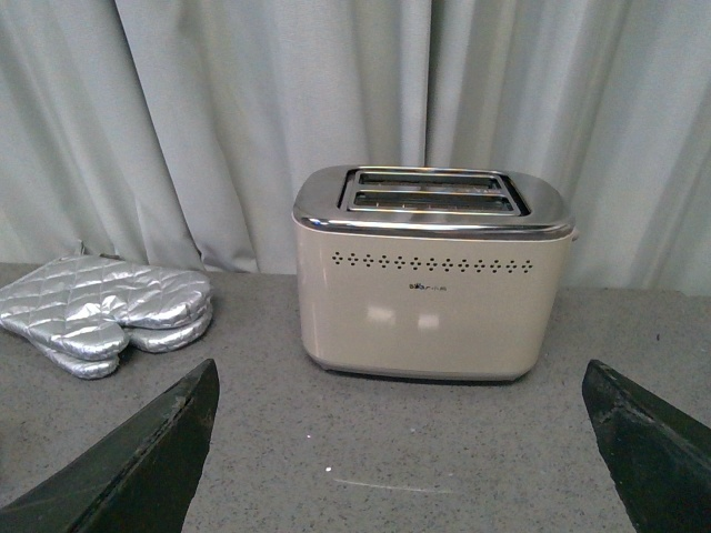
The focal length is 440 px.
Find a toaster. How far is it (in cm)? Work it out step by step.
Location: (433, 279)
Edge pixels: (298, 269), (559, 278)
Size in pixels = √((559 - 298)² + (278 - 269)²) = 261 px
Physical size ≈ 23.3 cm
Distance = focal length × physical size / size in pixels = 440 × 23.3 / 261 = 39.3 cm
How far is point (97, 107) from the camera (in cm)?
52.6
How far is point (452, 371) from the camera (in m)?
0.441
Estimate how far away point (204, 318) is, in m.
0.521
